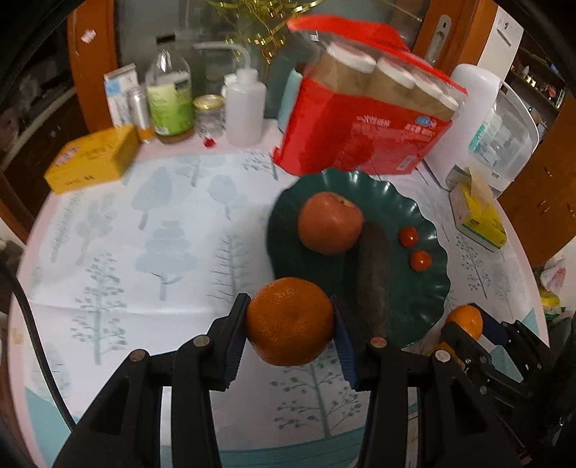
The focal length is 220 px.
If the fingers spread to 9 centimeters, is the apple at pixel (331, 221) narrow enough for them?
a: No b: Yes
b
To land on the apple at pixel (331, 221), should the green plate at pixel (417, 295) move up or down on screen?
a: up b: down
a
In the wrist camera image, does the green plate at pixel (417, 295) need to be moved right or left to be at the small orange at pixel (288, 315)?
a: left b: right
a
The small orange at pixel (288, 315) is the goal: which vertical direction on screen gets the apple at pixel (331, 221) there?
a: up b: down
b
